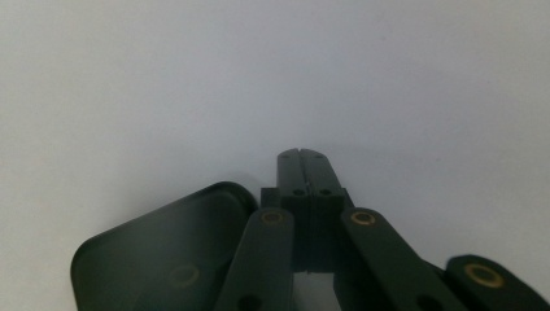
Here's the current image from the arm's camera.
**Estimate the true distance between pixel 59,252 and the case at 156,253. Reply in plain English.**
I get 6.6 cm.

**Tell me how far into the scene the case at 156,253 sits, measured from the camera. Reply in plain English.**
That's 8.9 cm.

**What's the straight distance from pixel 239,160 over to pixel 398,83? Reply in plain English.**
Best guess: 7.3 cm.

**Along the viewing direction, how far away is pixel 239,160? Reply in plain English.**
Roughly 11.8 cm from the viewpoint.

